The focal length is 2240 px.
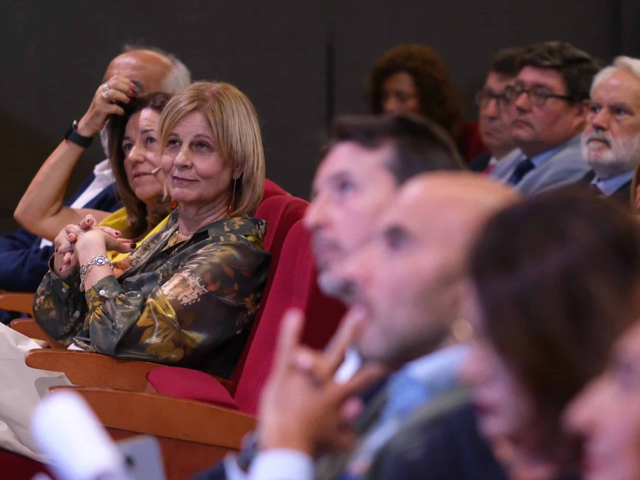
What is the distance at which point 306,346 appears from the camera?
178 inches

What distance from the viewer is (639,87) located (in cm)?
797

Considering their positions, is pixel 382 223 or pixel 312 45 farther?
pixel 312 45

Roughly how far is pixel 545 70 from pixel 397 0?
2.67 m

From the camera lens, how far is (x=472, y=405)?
2.22 m

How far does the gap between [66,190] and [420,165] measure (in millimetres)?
8723

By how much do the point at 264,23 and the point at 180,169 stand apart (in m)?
5.78

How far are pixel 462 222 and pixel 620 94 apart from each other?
5.61 meters

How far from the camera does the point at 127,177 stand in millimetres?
6774

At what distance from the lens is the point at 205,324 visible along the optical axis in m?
5.17

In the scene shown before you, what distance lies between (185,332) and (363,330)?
2722 millimetres

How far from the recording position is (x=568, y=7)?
1129 centimetres

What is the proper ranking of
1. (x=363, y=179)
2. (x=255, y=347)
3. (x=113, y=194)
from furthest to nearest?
(x=113, y=194) > (x=255, y=347) > (x=363, y=179)

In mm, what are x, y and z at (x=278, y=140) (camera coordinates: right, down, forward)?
(-208, -501, 11278)

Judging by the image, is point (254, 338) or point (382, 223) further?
point (254, 338)

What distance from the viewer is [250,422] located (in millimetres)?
4400

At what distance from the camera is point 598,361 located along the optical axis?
203cm

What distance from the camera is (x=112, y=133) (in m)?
6.97

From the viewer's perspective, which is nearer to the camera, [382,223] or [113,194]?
[382,223]

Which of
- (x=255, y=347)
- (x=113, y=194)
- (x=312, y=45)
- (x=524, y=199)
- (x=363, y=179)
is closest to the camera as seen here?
(x=524, y=199)

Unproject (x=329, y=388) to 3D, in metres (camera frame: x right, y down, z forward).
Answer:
(0.01, 0.16, 2.50)

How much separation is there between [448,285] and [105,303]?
290 cm

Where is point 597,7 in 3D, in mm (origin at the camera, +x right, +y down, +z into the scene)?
(1397, -1173, 11290)
